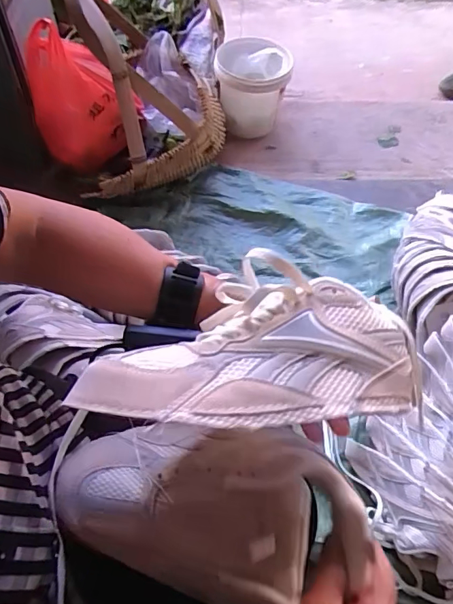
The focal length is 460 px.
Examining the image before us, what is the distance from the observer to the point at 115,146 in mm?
1085

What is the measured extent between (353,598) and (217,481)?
120mm

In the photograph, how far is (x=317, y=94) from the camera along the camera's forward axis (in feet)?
4.946

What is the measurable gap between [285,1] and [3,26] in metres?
1.375

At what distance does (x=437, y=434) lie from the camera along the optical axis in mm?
722

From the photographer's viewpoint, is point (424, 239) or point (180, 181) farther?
point (180, 181)

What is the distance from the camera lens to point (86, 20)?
2.640ft

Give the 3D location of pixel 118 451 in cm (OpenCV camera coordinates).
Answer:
(-9.0, 12.5, 38.2)

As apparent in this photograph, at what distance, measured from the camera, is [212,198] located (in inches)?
45.12

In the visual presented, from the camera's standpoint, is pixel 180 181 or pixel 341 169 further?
pixel 341 169

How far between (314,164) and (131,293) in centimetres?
99.6

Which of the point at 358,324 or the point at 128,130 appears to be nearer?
the point at 358,324

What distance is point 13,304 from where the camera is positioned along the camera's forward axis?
31.07 inches

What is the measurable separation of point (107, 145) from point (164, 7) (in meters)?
0.473

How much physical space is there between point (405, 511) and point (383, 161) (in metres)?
0.981

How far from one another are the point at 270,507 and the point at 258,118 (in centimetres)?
114.6

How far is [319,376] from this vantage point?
0.916 ft

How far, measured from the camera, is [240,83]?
117.6 centimetres

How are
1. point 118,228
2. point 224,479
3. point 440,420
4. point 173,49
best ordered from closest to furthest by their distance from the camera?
point 224,479 → point 118,228 → point 440,420 → point 173,49

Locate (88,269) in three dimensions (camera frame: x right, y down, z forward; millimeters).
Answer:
(-118, -28, 392)

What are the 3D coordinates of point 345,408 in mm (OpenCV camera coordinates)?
(70, 63, 270)

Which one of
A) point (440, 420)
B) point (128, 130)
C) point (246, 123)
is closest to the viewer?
point (440, 420)

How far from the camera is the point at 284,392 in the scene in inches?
10.42
